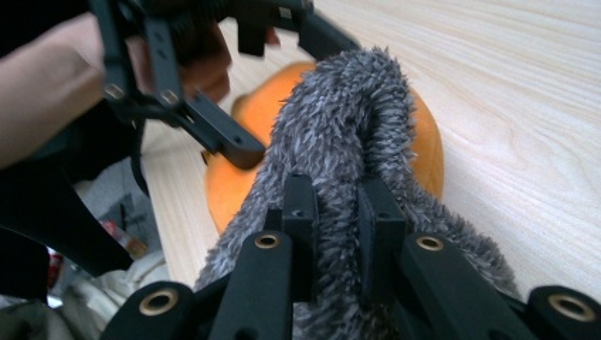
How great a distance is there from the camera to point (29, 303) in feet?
1.138

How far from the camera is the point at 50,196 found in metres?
0.399

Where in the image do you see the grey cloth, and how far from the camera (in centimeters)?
[355,106], 9.3 centimeters

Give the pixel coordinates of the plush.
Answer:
[234, 184]

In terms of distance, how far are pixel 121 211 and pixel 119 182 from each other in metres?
0.242

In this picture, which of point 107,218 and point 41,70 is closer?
point 41,70

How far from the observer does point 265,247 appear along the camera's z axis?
0.214 ft

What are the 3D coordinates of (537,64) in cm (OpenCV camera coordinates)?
(17.5, -7.8, 22.5)

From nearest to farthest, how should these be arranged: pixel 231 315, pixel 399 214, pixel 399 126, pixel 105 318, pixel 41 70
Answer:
pixel 231 315, pixel 399 214, pixel 399 126, pixel 41 70, pixel 105 318

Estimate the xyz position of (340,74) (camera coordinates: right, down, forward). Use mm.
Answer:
(13, -30, 96)

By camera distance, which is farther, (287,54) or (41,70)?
(287,54)

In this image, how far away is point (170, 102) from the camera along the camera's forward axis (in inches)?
5.43

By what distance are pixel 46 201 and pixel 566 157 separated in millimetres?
533

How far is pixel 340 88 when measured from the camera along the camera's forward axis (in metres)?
0.093

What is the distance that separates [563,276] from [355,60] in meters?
0.145

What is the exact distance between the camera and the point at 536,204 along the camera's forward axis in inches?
6.64

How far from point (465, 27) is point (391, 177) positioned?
260 millimetres

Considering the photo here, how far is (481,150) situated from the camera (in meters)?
0.200

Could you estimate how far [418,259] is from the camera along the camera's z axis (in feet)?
0.202
